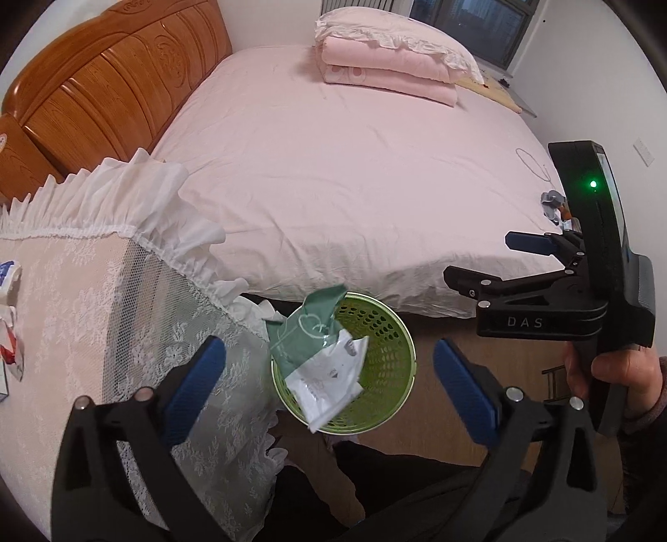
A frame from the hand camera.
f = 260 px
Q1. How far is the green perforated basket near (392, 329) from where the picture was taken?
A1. 500 mm

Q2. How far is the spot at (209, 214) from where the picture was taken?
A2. 558 mm

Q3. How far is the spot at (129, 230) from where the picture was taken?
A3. 184 mm

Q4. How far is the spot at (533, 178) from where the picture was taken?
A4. 827 mm

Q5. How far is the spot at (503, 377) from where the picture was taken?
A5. 982 mm

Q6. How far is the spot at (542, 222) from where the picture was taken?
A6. 710 mm

